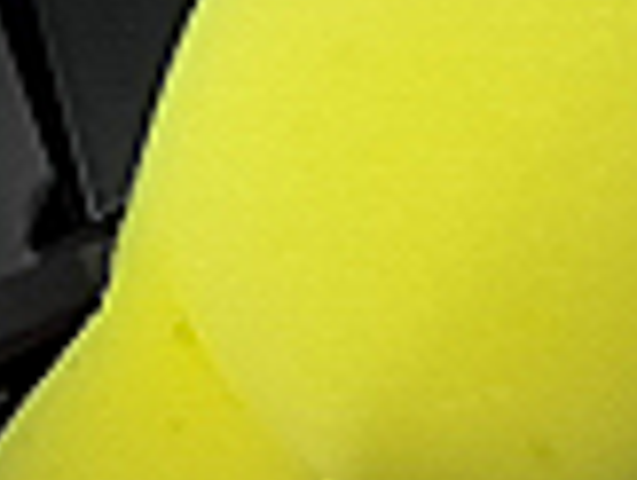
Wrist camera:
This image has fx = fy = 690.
Q1. Next, the distance between the spot at (145, 3) and the spot at (98, 19). [inches]
A1. about 2.0 in

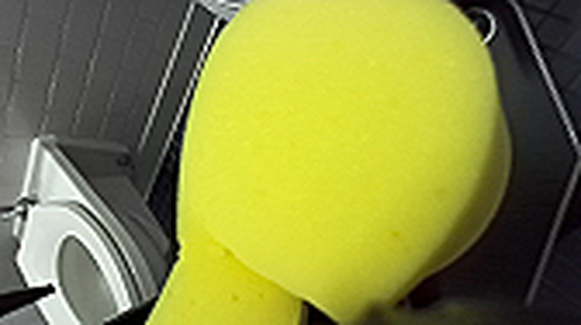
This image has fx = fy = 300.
Q2. Next, the distance between the spot at (160, 70) and the spot at (88, 146). [inches]
A2. about 14.4 in

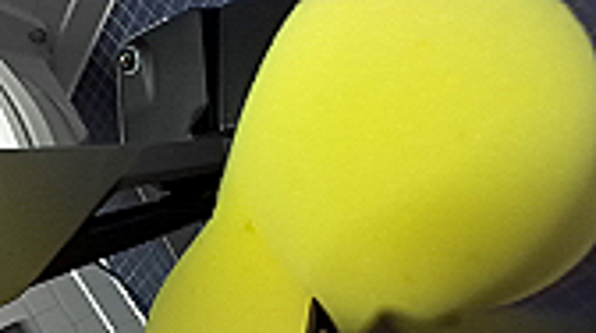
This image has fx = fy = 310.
Q3. Next, the distance between the spot at (260, 51) and the spot at (129, 69). [inches]
A3. about 11.0 in

